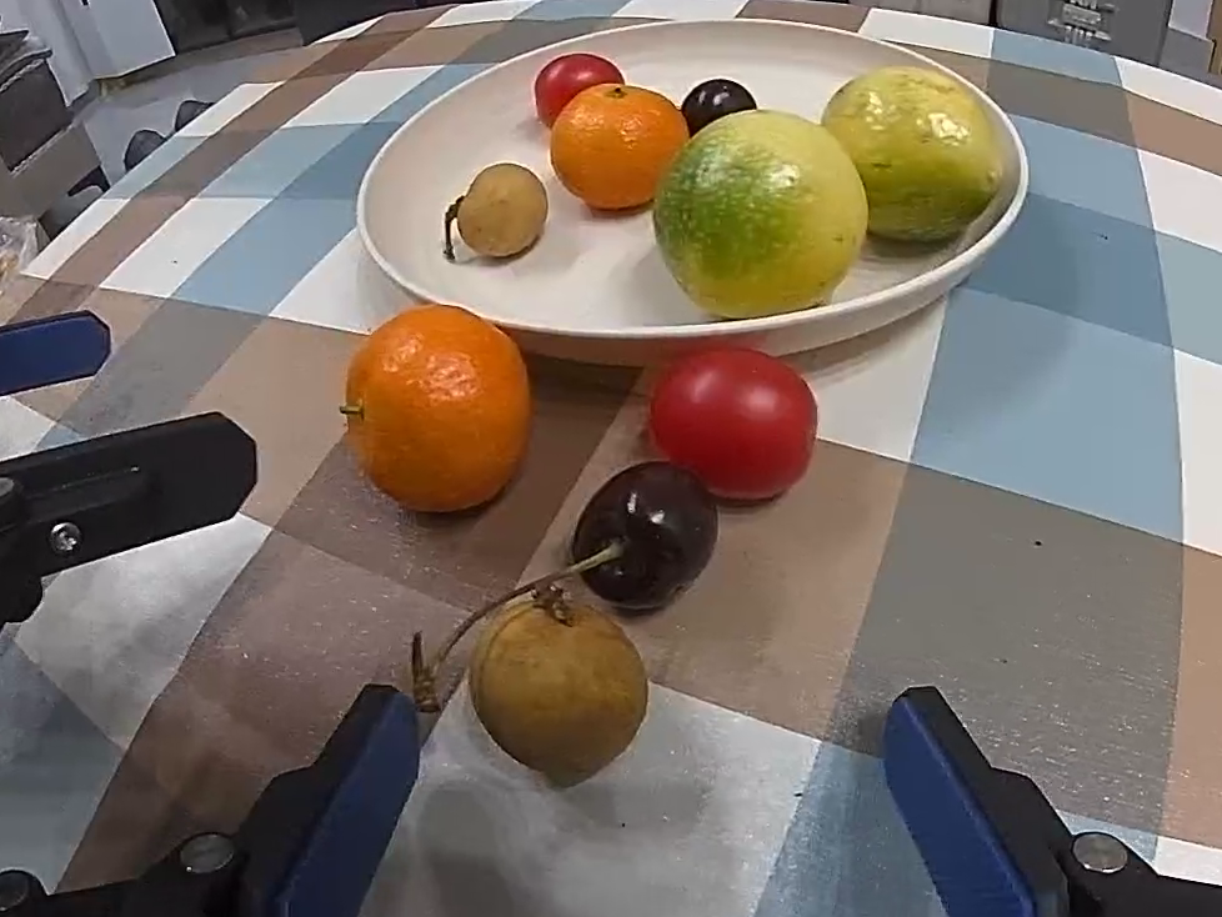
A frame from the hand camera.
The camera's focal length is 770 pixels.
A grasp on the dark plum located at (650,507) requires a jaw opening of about 1.0 inches.
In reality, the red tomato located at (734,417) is 1.2 inches wide.
